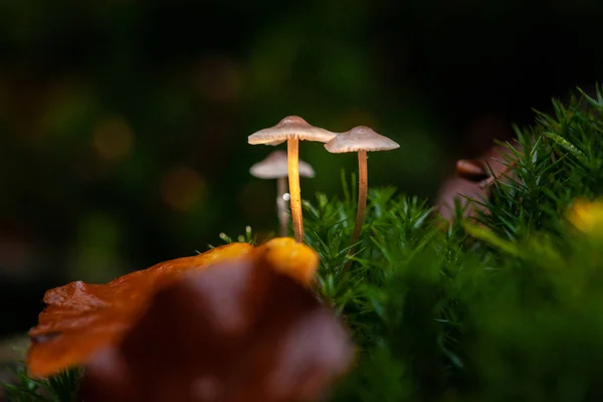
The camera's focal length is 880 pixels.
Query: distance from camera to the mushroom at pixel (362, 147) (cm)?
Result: 24.3 cm
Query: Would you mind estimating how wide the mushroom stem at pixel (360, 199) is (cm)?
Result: 0.2 cm
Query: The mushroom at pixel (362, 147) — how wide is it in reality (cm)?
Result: 2.0 cm
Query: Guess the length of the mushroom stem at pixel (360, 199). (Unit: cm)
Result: 3.5 cm
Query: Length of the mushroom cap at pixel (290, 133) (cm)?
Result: 2.4 cm
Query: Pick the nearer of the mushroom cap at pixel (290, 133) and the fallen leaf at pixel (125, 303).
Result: The fallen leaf
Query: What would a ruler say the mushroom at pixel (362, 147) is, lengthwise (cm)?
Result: 3.9 cm
